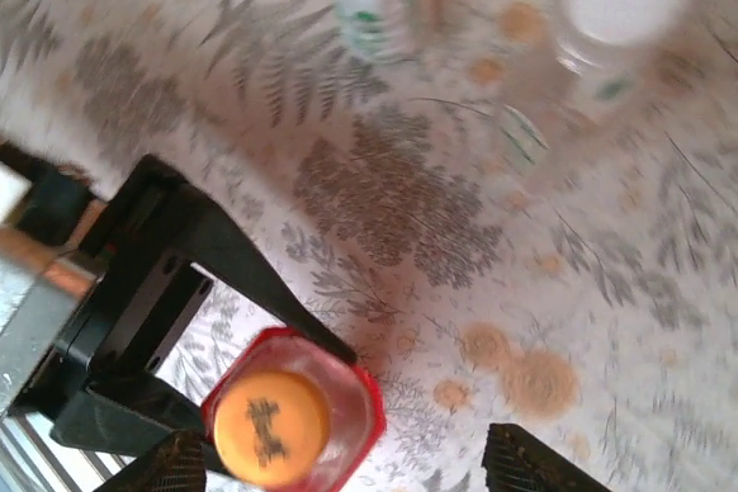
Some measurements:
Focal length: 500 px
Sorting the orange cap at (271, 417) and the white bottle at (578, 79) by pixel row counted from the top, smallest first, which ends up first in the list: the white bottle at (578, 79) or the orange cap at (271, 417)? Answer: The white bottle.
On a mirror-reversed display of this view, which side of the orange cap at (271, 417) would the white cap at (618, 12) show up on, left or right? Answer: Left.
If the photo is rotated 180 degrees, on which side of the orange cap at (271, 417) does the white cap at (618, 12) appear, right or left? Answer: Left.
